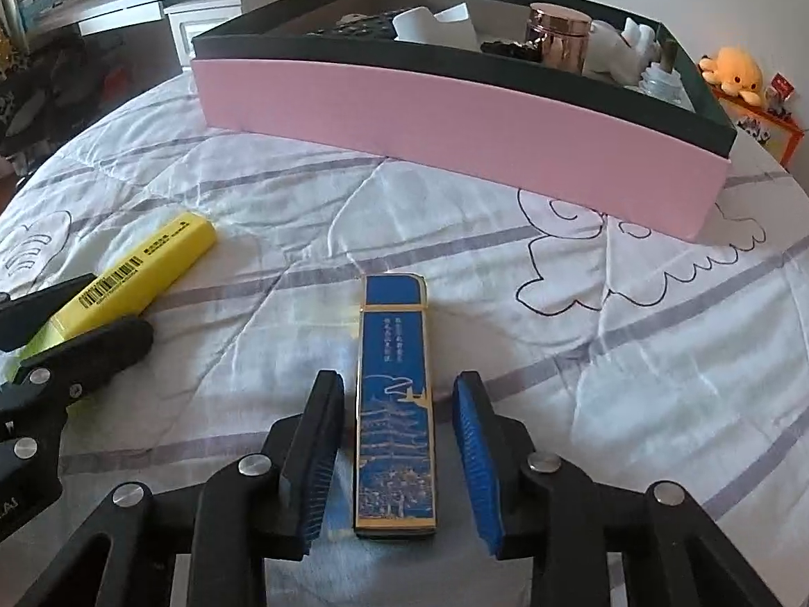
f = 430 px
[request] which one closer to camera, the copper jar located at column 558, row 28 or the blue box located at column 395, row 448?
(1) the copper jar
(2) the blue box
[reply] 2
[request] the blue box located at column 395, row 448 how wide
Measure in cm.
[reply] 1.9 cm.
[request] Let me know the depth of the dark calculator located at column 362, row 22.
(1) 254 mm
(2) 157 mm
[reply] 1
